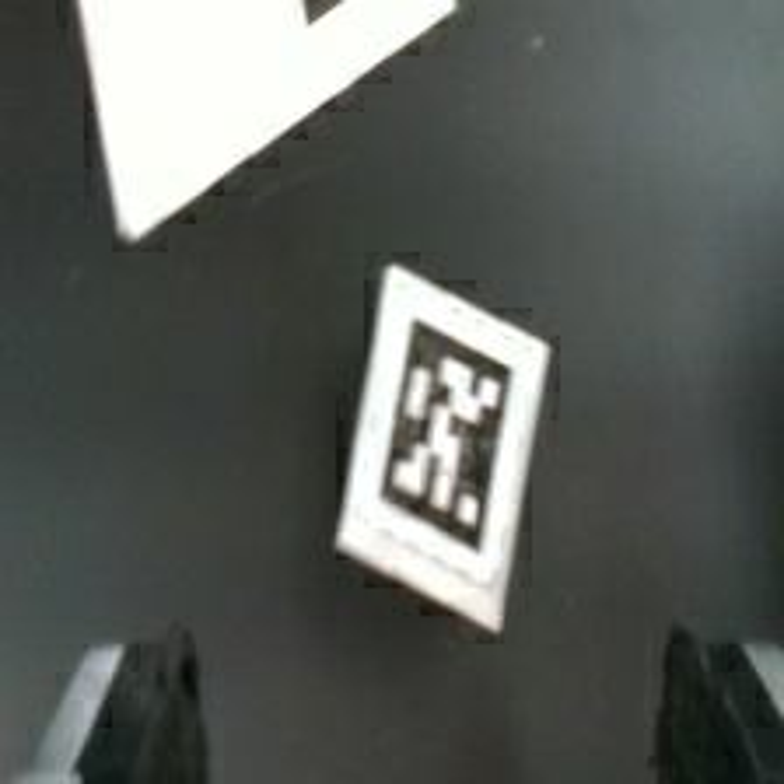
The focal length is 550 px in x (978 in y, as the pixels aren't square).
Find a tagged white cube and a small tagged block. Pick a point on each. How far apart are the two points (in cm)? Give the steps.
Tagged white cube: at (187, 92), depth ≈ 13.8 cm
Small tagged block: at (453, 390), depth ≈ 10.2 cm
Difference across the image ≈ 7.5 cm
Depth difference = 13.8 − 10.2 = 3.6 cm
Total distance = √(difference across the image² + depth difference²) = √(7.5² + 3.6²) = 8.3 cm
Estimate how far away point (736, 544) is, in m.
0.125
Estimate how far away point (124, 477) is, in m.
0.136
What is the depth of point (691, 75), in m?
0.129
